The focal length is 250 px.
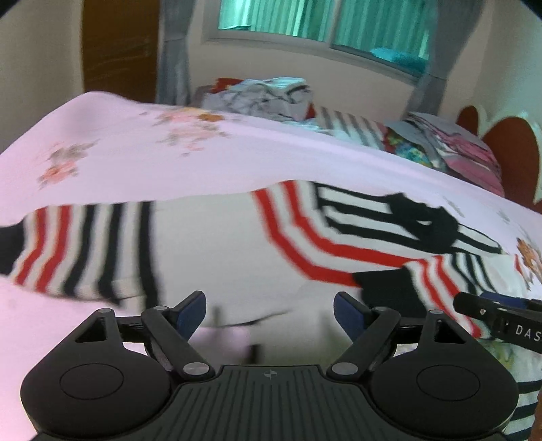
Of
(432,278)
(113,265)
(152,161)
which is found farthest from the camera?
(152,161)

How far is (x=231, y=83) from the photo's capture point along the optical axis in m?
1.33

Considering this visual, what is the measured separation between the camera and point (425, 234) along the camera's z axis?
0.33 meters

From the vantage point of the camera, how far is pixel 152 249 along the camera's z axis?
0.23 m

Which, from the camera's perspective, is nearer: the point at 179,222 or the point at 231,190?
the point at 179,222

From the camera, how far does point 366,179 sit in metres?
0.40

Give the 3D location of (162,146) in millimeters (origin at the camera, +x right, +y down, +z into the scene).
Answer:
(-182, -148, 373)

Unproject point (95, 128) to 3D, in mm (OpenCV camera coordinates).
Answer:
(-351, -213, 378)

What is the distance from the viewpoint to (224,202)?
0.30 metres

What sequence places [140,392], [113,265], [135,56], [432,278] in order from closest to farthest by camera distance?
1. [140,392]
2. [113,265]
3. [432,278]
4. [135,56]

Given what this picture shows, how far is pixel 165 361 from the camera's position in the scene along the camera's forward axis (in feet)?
0.21

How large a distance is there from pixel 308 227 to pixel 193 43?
1.81 meters

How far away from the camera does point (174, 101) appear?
151.7cm

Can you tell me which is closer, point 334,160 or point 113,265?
point 113,265

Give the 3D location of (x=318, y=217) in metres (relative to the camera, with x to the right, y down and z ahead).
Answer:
(0.055, -0.022, 0.305)

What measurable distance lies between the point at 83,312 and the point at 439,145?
4.252 ft

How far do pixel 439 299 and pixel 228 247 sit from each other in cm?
25.0

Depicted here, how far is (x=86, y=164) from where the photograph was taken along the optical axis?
306 mm

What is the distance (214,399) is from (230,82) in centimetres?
164.2

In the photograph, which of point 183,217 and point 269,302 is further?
point 183,217

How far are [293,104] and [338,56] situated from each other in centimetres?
65.1

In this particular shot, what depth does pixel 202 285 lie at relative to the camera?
0.724 ft

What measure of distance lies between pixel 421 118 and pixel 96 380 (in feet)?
4.96
